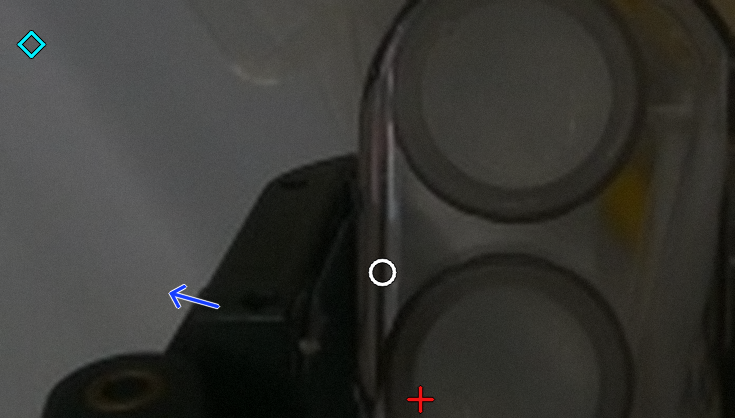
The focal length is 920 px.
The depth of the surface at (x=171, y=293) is 0.326m.
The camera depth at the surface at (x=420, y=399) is 0.080m.
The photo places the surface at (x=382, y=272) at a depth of 0.086m.
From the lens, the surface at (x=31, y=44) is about 0.348m away.
